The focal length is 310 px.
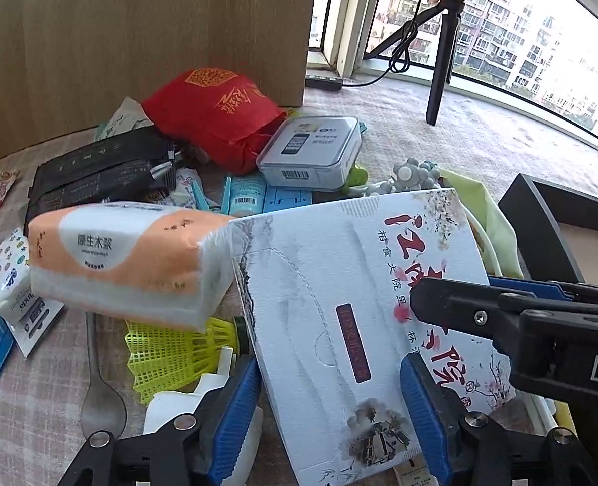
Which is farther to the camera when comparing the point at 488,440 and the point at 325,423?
the point at 325,423

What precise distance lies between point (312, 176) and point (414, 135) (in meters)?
0.188

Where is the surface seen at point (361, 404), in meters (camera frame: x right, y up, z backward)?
(0.024, -0.064, -0.109)

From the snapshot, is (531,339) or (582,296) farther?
(582,296)

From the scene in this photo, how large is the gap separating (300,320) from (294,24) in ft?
1.021

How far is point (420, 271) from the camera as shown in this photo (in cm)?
13.1

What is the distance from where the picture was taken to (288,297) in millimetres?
119

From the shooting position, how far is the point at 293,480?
0.129 m

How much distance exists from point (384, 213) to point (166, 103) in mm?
206

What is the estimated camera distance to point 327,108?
349 mm

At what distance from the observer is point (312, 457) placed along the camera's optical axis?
0.100m

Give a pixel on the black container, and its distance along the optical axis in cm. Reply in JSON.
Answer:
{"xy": [583, 235], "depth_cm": 26.6}

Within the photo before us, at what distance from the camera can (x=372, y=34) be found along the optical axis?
0.397m

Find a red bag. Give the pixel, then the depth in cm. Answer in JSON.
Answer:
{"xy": [217, 109], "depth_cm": 22.3}

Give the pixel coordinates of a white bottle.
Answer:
(236, 483)

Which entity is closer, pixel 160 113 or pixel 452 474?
pixel 452 474

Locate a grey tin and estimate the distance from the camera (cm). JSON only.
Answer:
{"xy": [310, 152], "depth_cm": 22.1}

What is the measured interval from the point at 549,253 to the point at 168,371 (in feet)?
0.953

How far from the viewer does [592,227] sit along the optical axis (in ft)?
0.901

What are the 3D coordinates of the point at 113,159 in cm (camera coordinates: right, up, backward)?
(-15.3, 7.2, -21.4)

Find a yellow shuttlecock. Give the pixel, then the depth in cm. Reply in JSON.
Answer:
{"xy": [171, 350], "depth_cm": 13.2}

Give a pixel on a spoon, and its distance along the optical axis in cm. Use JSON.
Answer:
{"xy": [101, 391], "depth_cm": 14.5}

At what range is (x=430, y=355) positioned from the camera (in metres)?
0.120
